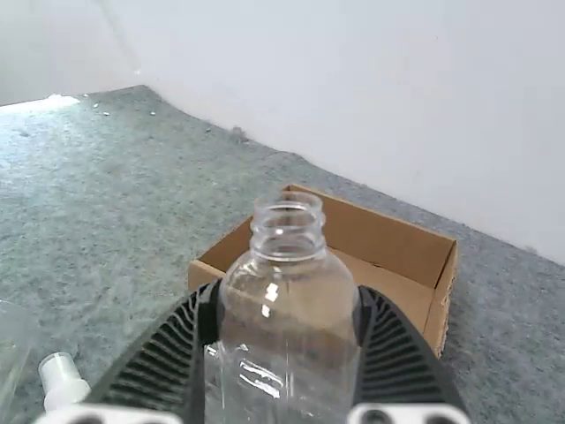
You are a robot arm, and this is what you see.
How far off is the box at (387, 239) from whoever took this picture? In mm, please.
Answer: 355 millimetres
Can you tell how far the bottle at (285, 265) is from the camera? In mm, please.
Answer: 111 millimetres
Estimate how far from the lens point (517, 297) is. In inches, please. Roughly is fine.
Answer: 14 inches
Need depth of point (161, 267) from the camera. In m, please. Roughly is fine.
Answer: 0.33 metres
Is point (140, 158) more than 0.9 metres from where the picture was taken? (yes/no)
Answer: no
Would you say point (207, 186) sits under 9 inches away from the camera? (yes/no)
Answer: no
